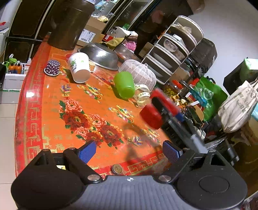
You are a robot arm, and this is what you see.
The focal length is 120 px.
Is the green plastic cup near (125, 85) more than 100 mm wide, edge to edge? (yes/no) No.
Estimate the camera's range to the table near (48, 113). About 194 mm.
